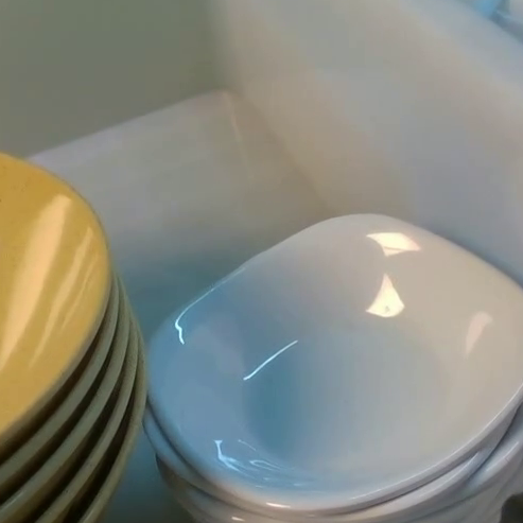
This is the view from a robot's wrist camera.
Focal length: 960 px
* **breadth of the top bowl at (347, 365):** 5 inches
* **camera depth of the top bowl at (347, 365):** 14 inches
